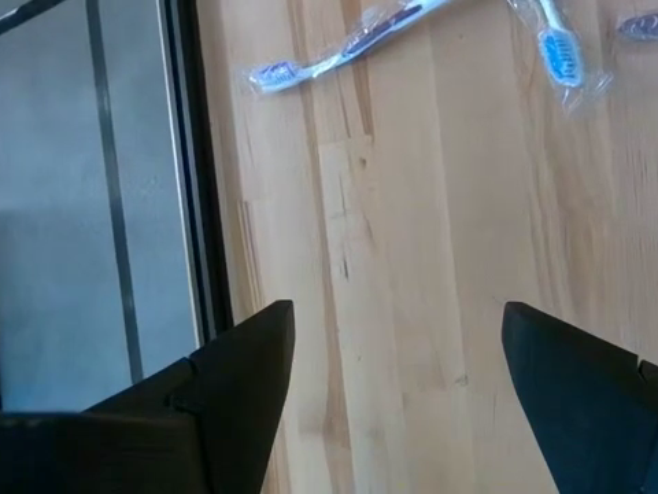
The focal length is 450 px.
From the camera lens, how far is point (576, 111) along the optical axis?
22.6 centimetres

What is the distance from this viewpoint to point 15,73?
2.17 meters

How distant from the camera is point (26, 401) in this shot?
2.29 metres

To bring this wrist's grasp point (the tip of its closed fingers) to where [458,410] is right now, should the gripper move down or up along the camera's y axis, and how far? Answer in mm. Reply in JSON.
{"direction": "down", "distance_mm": 82}

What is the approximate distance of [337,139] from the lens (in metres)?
0.30

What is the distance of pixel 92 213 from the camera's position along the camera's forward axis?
1.95 m

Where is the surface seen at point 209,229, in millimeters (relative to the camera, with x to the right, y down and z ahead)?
(-93, -13, 356)

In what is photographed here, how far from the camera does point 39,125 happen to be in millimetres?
2104

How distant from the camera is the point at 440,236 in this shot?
27.0 cm

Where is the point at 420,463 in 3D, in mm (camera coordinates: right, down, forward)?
(60, 142, 286)

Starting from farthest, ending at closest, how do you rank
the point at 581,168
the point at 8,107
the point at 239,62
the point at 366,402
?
the point at 8,107
the point at 239,62
the point at 366,402
the point at 581,168

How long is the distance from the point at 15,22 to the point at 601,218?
2664 mm

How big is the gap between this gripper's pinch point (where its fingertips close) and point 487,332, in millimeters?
171

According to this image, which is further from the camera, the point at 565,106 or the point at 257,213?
the point at 257,213

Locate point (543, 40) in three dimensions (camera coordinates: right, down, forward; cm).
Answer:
(11.3, -10.8, 22.4)

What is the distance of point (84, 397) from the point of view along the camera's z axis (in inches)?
80.77

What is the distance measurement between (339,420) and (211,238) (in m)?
0.17

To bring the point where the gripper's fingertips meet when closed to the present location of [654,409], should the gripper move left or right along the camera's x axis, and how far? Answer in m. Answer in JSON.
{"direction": "right", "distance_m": 0.025}

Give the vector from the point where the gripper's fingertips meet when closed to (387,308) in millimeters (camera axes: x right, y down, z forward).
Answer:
(20, 20, 183)

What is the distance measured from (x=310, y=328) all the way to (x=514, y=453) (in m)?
0.16

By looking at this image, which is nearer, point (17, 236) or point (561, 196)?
point (561, 196)

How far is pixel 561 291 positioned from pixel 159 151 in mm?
1706

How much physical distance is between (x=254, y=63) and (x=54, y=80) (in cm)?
212.1

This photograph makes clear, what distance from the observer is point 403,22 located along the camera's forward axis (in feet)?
0.86

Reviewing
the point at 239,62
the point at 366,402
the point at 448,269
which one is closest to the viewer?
the point at 448,269

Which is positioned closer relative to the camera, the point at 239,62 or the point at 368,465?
the point at 368,465

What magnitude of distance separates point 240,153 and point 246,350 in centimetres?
28.6
